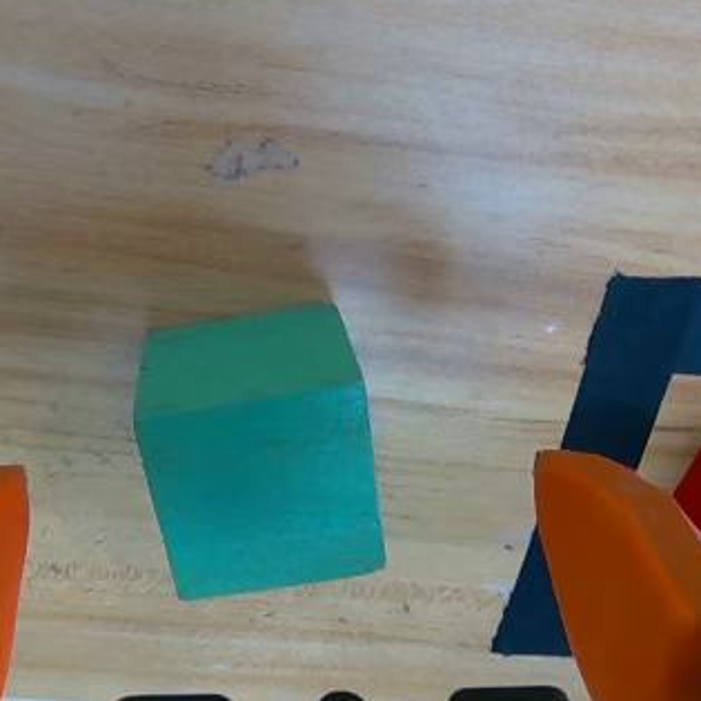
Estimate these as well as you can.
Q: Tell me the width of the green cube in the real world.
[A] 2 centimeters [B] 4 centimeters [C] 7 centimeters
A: [B]
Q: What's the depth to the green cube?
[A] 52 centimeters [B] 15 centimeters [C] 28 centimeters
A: [B]
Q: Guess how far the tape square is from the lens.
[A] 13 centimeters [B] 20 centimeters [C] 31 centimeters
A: [B]
